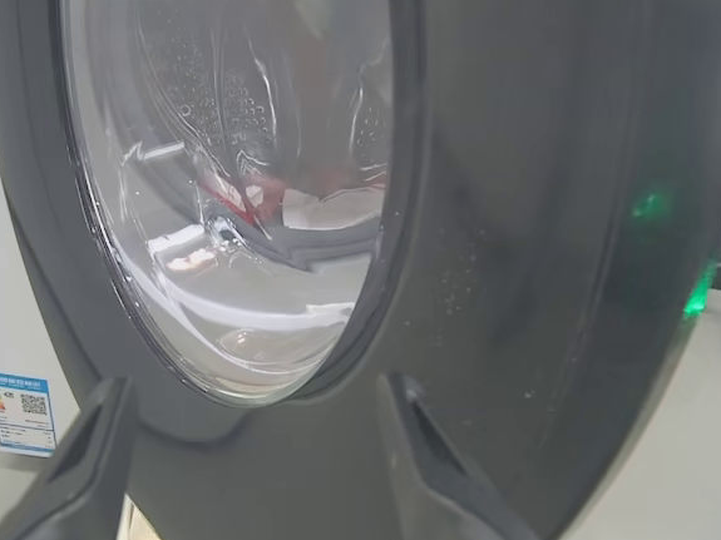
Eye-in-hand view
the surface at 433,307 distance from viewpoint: 12.0 centimetres
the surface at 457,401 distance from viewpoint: 12.1 centimetres
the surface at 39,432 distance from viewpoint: 47.4 centimetres
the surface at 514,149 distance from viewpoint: 10.7 centimetres
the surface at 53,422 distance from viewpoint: 46.7 centimetres
